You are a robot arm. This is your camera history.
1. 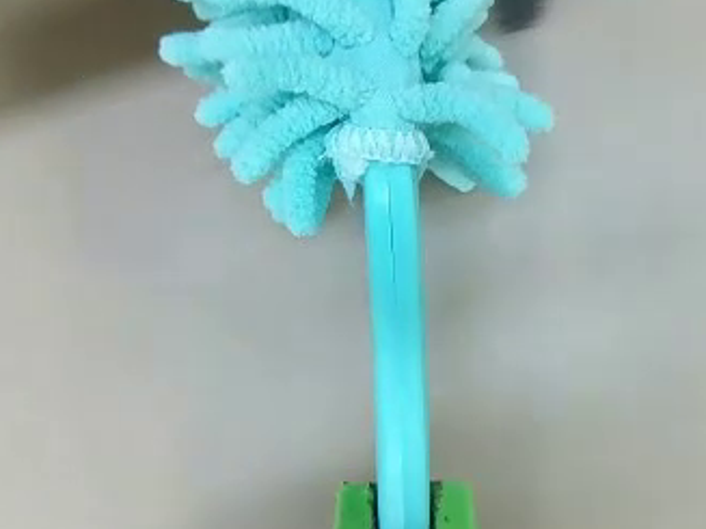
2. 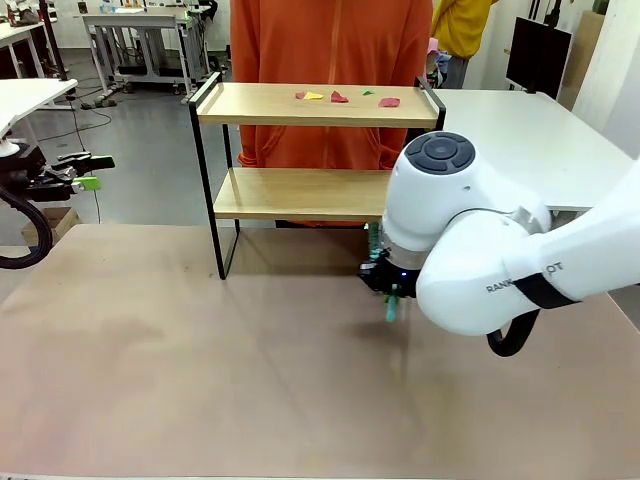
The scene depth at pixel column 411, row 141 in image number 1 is fourteen centimetres.
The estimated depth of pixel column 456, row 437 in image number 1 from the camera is twenty-one centimetres.
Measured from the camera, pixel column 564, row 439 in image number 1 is twenty-one centimetres away.
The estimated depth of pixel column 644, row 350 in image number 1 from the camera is twenty-one centimetres.
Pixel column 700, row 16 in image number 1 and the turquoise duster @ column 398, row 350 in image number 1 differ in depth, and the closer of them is the turquoise duster @ column 398, row 350 in image number 1.
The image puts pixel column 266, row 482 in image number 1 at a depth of twenty-three centimetres.
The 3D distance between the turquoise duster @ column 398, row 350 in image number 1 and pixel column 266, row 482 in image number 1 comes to eleven centimetres.
